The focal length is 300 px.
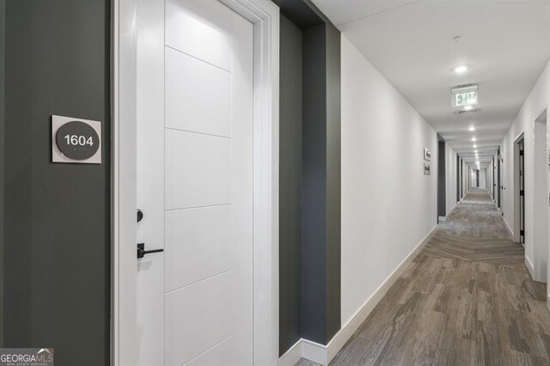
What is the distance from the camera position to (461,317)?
2977 millimetres

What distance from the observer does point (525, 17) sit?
2303 millimetres

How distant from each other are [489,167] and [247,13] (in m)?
27.4

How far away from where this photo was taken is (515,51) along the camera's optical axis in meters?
2.94

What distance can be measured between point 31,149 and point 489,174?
90.5ft

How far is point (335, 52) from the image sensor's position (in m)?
2.42

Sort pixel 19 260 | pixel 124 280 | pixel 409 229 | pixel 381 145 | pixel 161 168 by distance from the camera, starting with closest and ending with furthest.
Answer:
pixel 19 260 < pixel 124 280 < pixel 161 168 < pixel 381 145 < pixel 409 229

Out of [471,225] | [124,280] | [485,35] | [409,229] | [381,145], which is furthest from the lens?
[471,225]

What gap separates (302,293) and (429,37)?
8.06 feet

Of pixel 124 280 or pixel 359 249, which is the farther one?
pixel 359 249

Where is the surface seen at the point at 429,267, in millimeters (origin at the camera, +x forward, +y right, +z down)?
(4668, 2409, 1322)

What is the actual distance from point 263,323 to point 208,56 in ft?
5.52

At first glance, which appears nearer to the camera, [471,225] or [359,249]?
[359,249]

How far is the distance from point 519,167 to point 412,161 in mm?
2560

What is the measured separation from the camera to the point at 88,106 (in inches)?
40.6

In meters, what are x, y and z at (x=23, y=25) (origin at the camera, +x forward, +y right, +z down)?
(0.89, -0.75, -0.47)

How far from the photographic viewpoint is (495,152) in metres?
13.8

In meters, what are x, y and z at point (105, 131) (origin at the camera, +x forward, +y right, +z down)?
(1.07, -0.61, -0.19)

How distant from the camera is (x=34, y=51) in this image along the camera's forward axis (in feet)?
3.01

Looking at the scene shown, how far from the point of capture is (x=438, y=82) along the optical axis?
3912 millimetres

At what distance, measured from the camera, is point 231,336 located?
1841 millimetres

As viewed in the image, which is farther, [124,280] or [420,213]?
[420,213]

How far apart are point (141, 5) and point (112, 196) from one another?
0.88 metres
